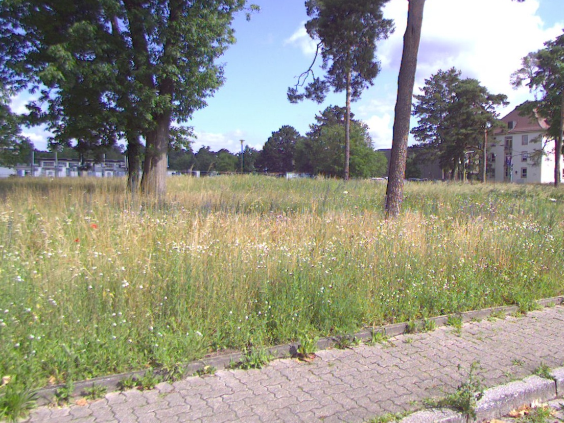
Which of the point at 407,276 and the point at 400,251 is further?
the point at 400,251

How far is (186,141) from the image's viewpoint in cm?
2795

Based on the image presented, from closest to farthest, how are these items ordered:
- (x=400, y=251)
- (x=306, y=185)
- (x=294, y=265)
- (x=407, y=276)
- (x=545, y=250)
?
(x=294, y=265)
(x=407, y=276)
(x=400, y=251)
(x=545, y=250)
(x=306, y=185)

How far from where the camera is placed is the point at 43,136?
2632 cm

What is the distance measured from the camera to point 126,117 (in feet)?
81.7

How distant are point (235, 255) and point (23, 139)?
79019 mm

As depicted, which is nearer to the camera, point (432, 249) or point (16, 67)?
point (432, 249)

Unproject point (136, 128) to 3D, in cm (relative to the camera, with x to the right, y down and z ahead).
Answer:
(-796, -434, 2780)

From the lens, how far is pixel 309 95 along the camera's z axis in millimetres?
14654

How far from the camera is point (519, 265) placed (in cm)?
651

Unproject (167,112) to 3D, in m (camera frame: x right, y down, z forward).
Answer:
(-5.88, -4.92, 26.07)

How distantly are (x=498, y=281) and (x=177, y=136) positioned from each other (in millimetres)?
23688

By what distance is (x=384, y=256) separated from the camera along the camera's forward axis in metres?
5.71

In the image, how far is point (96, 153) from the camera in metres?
32.4

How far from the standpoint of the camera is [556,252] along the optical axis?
23.8 ft

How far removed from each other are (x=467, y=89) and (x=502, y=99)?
6129 millimetres

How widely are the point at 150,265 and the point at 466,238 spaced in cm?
394

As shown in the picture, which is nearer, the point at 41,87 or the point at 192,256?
the point at 192,256

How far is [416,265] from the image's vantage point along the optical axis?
580 centimetres

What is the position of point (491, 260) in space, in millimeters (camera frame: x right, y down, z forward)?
(2536, 566, 5998)

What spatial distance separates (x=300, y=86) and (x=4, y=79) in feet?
50.3

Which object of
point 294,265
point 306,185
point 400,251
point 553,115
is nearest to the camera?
point 294,265

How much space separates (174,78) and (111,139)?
15.0ft
